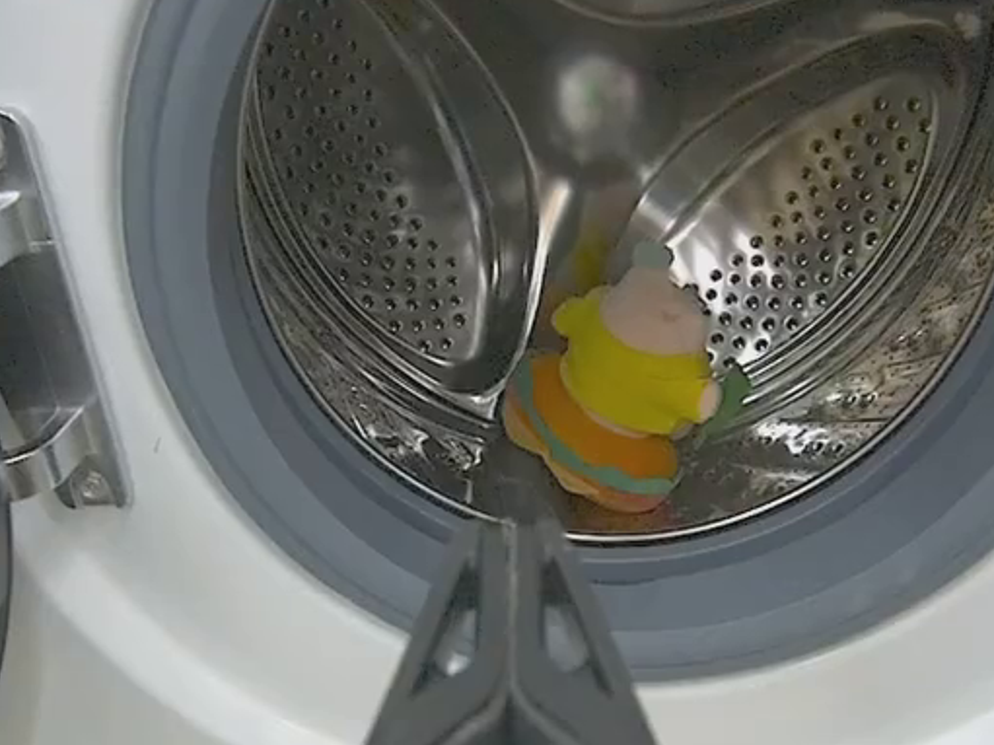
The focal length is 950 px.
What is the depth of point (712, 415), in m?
0.649
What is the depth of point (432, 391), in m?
0.737
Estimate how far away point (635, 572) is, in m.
0.440
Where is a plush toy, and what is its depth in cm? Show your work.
Position in the image: (609, 397)
Opposite edges: (555, 476), (694, 296)
Size in pixels = √((694 - 555)² + (476 - 296)²) = 227 px
Actual size ≈ 15.4 cm
Distance from the camera = focal length × actual size / size in pixels = 950 × 15.4 / 227 = 64.4 cm
